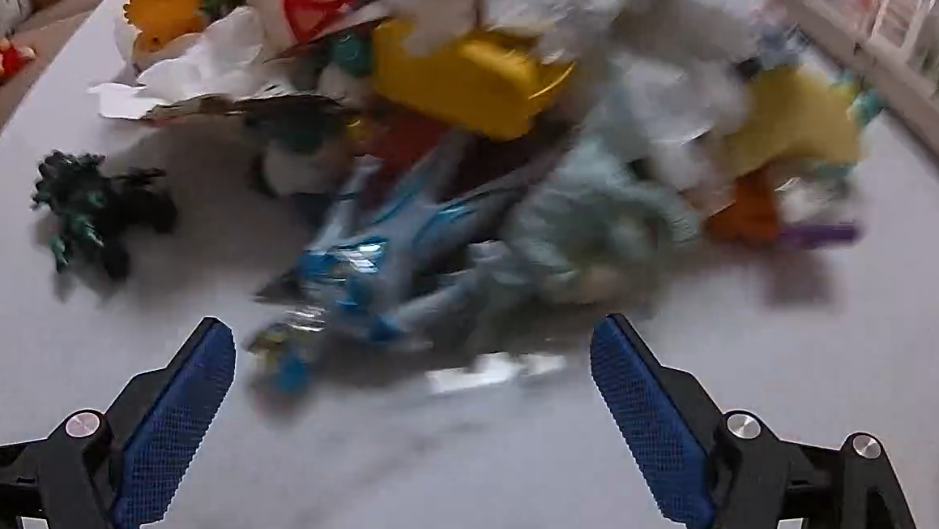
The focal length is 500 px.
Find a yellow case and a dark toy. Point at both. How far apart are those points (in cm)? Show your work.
Yellow case: pixel (485, 84), depth ≈ 18.1 cm
Dark toy: pixel (94, 205), depth ≈ 19.7 cm
Gap across the image ≈ 18.0 cm
Depth gap = 19.7 − 18.1 = 1.6 cm
Distance = √(gap across the image² + depth gap²) = √(18.0² + 1.6²) = 18.1 cm
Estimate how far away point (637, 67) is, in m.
0.189
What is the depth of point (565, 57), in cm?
18.5
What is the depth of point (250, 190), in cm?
24.0
